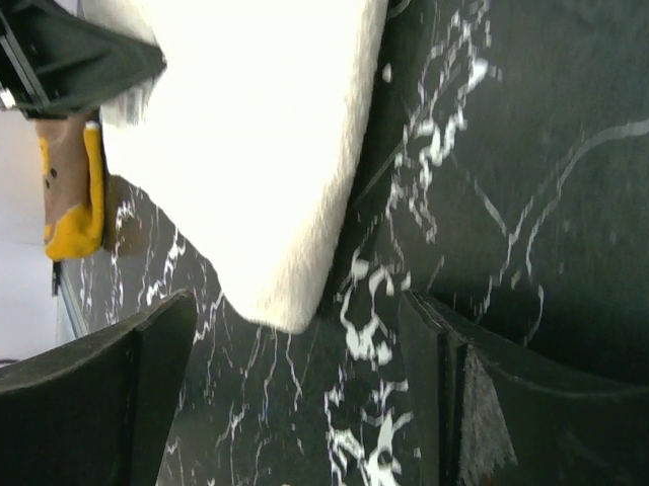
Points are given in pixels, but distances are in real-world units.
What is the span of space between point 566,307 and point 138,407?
109mm

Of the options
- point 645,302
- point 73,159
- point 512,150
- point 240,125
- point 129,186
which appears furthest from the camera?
point 73,159

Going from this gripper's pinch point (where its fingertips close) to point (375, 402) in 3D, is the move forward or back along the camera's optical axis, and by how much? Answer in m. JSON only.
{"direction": "forward", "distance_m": 0.022}

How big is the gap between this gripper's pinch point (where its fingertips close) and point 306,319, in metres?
0.040

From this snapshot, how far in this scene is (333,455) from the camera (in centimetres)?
19.4

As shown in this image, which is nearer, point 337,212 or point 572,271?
point 572,271

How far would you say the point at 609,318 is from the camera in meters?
0.108

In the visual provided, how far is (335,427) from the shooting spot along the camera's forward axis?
0.191 meters

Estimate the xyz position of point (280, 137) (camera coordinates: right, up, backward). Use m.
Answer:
(-0.019, 0.045, -0.189)

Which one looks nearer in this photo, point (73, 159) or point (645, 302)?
point (645, 302)

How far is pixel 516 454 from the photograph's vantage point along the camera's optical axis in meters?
0.067

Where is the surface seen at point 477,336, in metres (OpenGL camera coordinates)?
(0.034, -0.021, -0.098)

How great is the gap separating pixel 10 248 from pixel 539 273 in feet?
2.521

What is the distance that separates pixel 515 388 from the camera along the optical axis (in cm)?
6.7

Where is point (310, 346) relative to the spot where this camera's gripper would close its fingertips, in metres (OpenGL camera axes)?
(0.003, -0.029, -0.053)

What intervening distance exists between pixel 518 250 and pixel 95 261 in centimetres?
50.8

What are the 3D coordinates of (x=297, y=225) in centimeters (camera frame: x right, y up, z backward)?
(-1.1, 0.7, -17.6)

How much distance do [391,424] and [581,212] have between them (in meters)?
0.102

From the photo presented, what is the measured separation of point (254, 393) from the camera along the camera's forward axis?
245 millimetres

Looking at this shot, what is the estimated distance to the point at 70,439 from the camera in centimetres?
7.1

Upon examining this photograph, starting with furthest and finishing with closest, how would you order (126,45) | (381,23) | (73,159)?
1. (73,159)
2. (126,45)
3. (381,23)

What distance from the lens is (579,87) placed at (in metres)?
0.111

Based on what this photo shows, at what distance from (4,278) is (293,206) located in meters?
0.710

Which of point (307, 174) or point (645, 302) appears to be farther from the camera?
point (307, 174)

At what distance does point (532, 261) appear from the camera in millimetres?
122

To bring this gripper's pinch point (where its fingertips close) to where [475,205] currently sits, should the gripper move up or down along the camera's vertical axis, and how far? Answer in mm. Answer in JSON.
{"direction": "up", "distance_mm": 30}

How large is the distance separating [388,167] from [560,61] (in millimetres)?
63
